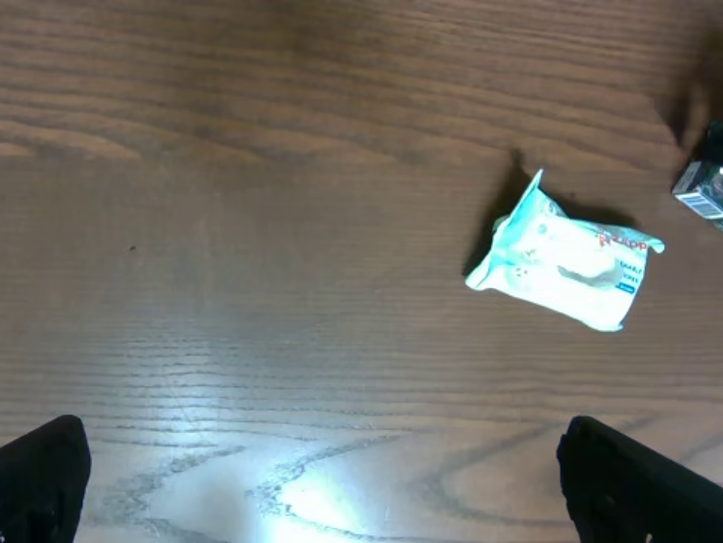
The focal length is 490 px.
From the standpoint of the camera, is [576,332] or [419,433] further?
[576,332]

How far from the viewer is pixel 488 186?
1.119 feet

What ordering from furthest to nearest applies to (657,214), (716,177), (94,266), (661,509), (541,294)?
1. (657,214)
2. (716,177)
3. (541,294)
4. (94,266)
5. (661,509)

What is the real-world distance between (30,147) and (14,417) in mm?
162

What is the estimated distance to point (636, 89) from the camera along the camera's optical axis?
365mm

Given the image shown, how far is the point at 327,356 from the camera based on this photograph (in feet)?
1.052

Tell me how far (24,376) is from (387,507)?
249mm

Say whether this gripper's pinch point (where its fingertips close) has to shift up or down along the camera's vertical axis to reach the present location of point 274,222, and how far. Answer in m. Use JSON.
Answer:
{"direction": "up", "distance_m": 0.065}

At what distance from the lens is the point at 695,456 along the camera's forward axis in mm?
394

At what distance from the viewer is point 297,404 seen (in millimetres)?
317

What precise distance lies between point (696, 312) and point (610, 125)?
15.6 cm

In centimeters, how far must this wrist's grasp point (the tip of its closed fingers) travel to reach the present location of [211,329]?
22.4

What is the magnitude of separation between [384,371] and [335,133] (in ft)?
0.524

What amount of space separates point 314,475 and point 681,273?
0.306 m

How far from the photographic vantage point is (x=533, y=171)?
0.349 metres

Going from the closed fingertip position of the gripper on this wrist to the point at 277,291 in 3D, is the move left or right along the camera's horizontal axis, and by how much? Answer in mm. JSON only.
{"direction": "left", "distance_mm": 45}

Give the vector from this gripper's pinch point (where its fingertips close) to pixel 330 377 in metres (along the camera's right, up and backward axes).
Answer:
(-0.012, -0.036, -0.227)

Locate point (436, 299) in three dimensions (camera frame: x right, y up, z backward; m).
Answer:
(0.049, -0.019, -0.337)

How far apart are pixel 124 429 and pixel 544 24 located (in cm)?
38.5

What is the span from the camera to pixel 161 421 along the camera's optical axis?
29.7cm

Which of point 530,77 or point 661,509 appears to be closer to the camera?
point 661,509

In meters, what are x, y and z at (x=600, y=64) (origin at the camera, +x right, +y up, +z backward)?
(0.167, 0.146, -0.357)

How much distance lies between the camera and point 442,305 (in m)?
0.338

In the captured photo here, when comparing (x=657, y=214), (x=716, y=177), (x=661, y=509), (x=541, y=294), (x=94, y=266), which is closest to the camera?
(x=661, y=509)

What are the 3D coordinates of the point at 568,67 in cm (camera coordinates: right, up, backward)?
(14.3, 14.2, -35.1)

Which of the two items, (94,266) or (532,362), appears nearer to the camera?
(94,266)

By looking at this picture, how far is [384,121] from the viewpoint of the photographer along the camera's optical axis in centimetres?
32.2
